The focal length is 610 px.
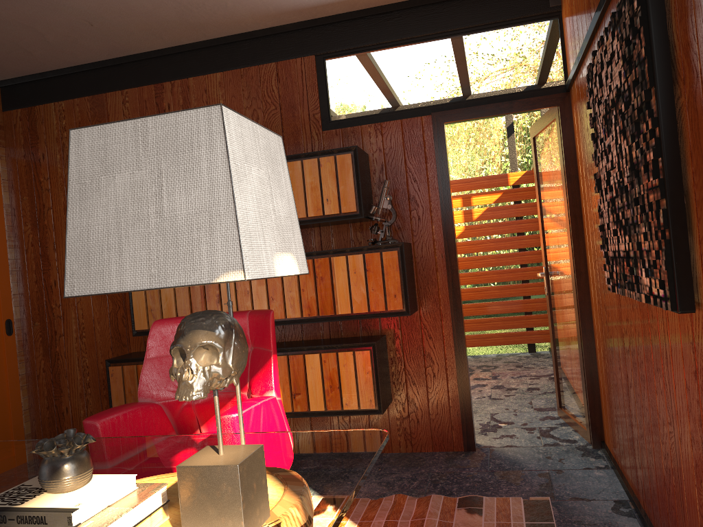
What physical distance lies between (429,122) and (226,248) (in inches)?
108

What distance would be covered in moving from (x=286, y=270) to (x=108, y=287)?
0.98 feet

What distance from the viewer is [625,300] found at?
7.76 feet

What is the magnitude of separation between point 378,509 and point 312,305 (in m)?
1.10

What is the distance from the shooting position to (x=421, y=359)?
349cm

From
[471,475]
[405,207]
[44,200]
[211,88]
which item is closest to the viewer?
[471,475]

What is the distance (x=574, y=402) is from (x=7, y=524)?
126 inches

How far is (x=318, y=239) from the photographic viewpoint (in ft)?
11.9

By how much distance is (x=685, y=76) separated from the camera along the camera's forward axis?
56.0 inches

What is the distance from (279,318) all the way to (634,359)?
5.93 ft

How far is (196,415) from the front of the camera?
8.47 feet

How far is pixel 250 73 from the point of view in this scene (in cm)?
371

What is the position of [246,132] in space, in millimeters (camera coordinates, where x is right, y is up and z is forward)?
(-176, 218, 1015)

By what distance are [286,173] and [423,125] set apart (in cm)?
242

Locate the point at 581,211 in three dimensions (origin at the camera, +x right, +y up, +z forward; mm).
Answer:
(1237, 278, 3271)

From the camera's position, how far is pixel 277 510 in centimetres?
119

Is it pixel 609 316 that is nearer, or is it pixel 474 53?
pixel 609 316

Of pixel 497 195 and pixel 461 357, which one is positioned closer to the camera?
pixel 461 357

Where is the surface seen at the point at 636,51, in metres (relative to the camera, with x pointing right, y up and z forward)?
(0.73, 0.55, 1.57)

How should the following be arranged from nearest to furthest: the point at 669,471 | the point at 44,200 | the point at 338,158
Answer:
the point at 669,471 → the point at 338,158 → the point at 44,200

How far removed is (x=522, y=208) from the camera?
6.47 meters

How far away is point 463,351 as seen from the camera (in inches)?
135

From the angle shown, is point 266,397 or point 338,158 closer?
point 266,397
